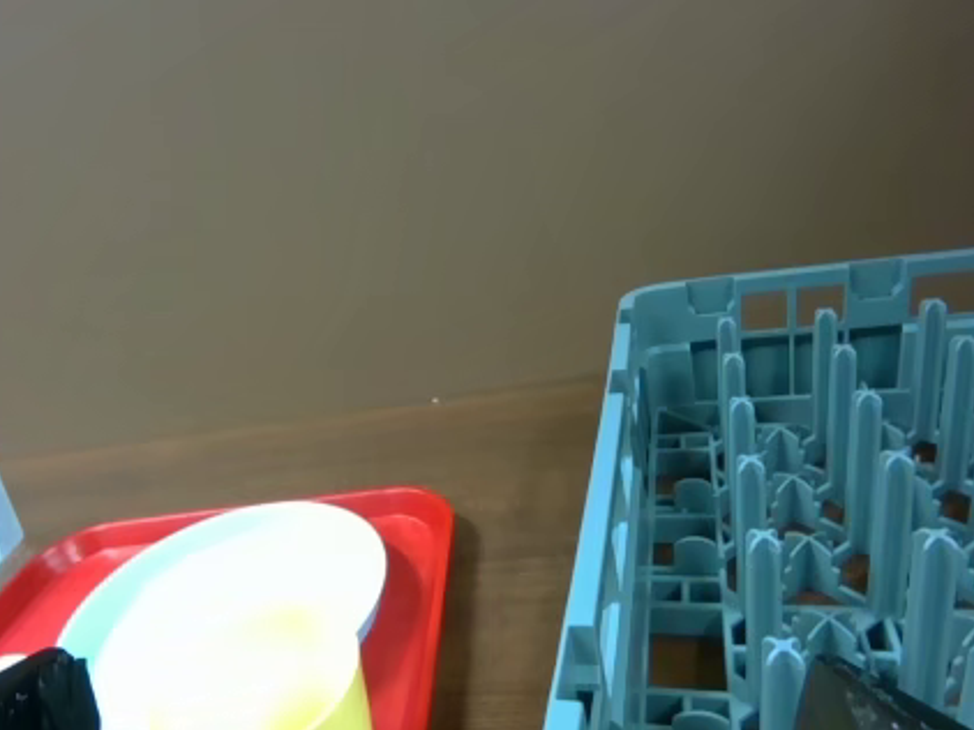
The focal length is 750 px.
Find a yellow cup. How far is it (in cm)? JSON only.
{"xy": [257, 717], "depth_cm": 29.6}
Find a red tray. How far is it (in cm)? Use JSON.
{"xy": [17, 624], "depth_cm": 46.8}
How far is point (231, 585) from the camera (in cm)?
44.9
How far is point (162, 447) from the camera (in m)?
0.682
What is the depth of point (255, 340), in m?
0.646
